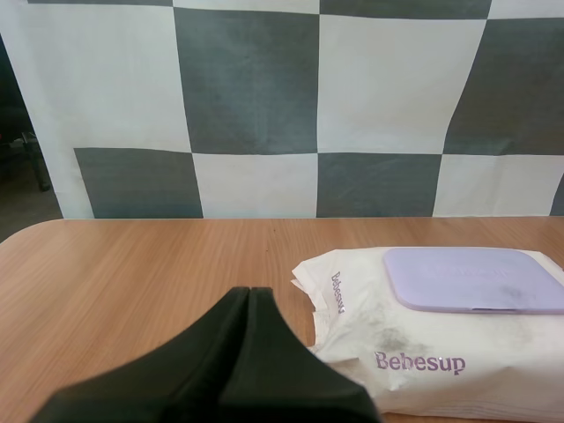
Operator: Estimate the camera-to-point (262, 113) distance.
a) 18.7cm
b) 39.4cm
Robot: b
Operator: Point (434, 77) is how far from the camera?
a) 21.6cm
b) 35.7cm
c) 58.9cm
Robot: b
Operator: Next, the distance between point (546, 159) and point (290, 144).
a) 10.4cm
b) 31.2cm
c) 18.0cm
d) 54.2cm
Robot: b
